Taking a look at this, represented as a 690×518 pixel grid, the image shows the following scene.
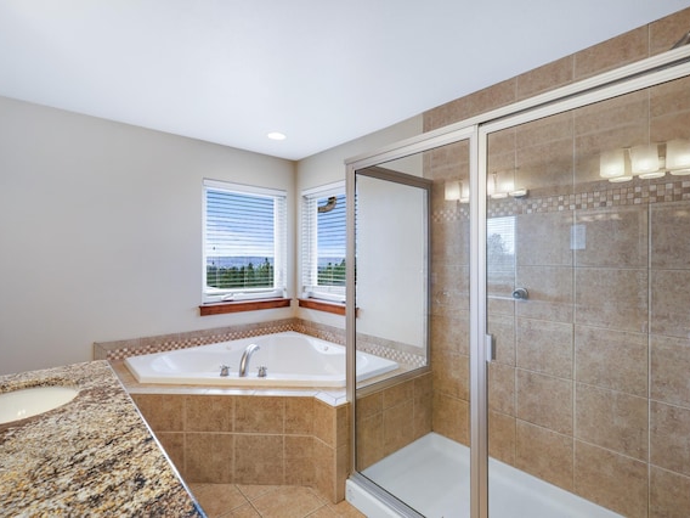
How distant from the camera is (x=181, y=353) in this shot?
2855 millimetres

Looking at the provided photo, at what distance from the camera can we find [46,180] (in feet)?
8.06

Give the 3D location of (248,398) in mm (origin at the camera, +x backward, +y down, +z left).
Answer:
(-2085, 807, 557)

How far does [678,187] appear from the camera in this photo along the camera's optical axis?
4.72ft

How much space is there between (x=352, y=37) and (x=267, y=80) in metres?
0.63

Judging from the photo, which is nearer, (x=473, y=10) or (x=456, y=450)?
(x=473, y=10)

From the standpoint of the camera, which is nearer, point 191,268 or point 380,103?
point 380,103

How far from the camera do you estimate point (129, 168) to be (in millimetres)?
2752

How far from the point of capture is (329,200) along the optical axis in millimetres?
3448

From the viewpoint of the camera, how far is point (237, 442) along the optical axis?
82.6 inches

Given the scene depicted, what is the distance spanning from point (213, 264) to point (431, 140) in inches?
92.2

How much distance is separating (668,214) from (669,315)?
1.45ft

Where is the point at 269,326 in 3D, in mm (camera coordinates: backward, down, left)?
(-3474, 652, 731)

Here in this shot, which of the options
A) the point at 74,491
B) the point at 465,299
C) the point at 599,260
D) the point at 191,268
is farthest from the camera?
the point at 191,268

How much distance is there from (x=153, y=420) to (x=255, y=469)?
67cm

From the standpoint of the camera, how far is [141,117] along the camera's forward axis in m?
2.61

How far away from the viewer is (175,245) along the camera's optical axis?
298 cm

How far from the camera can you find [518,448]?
2.00 m

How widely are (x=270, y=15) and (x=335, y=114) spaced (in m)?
1.05

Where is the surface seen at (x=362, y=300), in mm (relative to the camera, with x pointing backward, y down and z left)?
(-2257, 266, -114)

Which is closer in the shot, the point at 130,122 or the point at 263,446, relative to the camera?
the point at 263,446

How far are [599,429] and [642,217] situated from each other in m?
1.07

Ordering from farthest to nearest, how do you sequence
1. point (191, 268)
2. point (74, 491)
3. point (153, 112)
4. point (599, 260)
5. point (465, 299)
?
1. point (191, 268)
2. point (153, 112)
3. point (465, 299)
4. point (599, 260)
5. point (74, 491)
